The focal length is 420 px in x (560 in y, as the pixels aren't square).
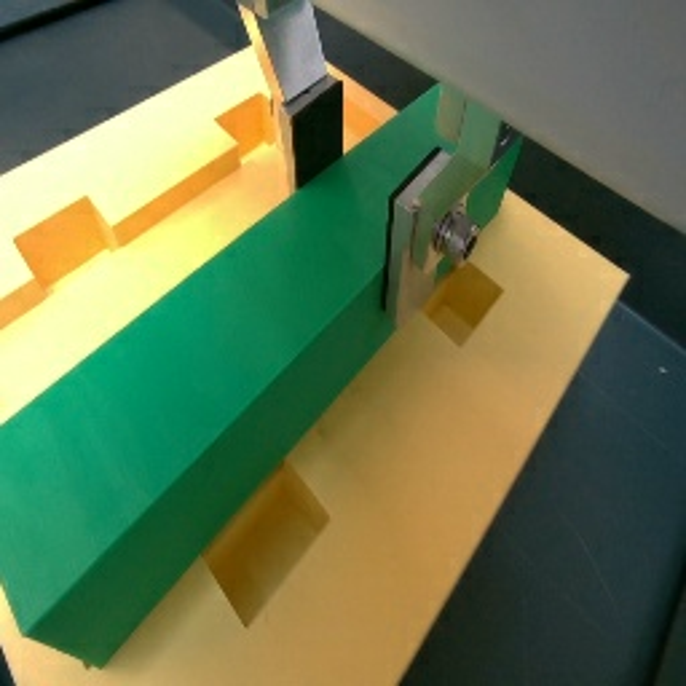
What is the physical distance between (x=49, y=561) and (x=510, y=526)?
0.170m

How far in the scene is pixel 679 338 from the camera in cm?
23.3

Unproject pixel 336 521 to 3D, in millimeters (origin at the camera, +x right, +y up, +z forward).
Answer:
(0, -41, 126)

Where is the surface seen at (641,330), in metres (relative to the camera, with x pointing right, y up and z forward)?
(0.177, 0.005, 0.239)

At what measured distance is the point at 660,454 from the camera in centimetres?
20.2

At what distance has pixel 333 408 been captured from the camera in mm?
144

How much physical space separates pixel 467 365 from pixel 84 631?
12.9cm

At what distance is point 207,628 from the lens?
0.111m

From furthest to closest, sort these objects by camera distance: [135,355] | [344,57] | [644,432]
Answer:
1. [344,57]
2. [644,432]
3. [135,355]

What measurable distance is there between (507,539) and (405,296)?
0.351ft

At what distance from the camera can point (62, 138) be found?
11.61 inches

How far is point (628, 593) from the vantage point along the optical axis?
0.172 m

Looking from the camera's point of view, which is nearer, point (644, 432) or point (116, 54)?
point (644, 432)

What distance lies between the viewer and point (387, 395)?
0.484ft

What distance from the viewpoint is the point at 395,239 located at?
0.370 ft

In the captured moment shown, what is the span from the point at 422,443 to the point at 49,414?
0.344 ft

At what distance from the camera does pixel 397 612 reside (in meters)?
0.115

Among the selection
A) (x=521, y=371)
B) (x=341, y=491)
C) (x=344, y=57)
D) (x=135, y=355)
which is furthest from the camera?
(x=344, y=57)

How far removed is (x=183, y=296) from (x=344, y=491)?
0.213 ft

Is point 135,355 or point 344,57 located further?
point 344,57

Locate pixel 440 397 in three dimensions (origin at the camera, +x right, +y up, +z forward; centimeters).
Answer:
(3.7, -1.5, 14.8)

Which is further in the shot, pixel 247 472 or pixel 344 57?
pixel 344 57

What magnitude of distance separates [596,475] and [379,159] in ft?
0.499
